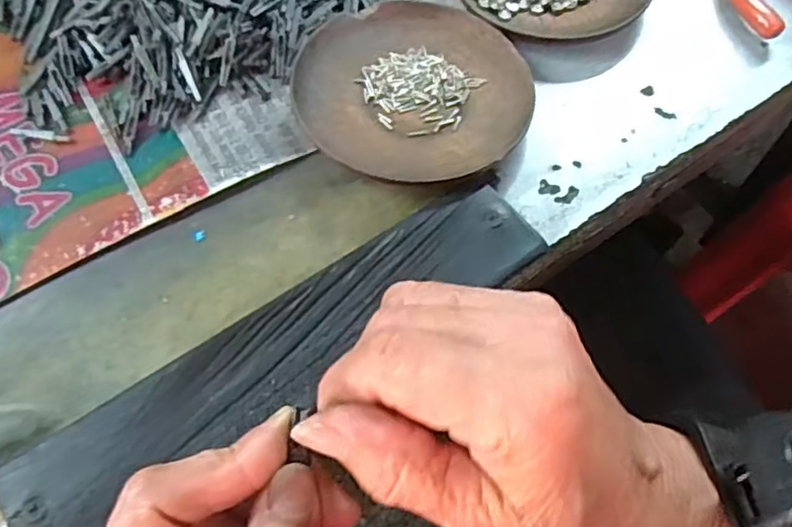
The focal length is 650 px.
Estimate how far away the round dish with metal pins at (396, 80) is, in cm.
31.9
